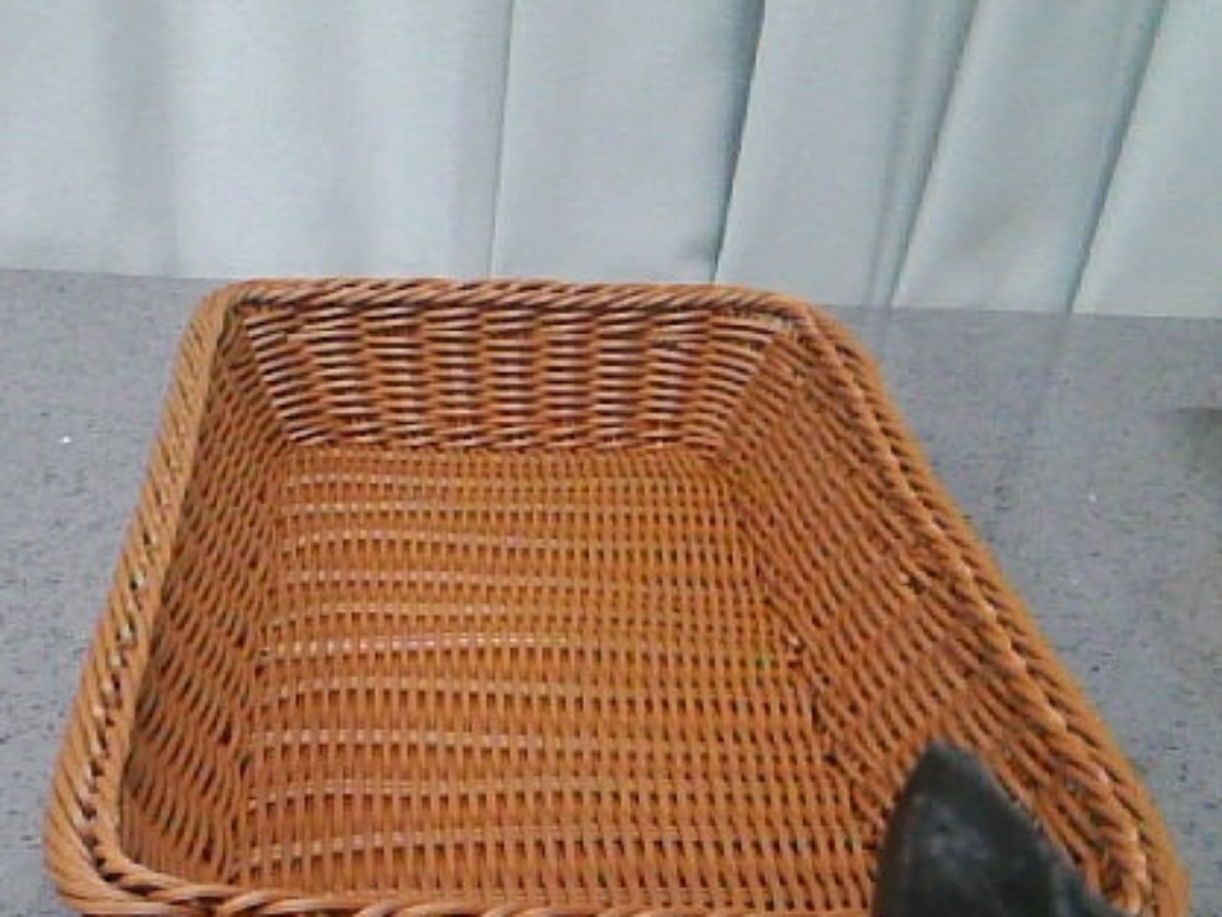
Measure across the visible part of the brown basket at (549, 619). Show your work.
Physical span ≈ 24.1 cm
Edge pixels: (89, 659), (1053, 659)
Apparent span = 1053 - 89 = 964 px
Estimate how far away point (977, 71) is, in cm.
68.2
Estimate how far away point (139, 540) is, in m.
0.392
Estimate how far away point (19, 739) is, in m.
0.419
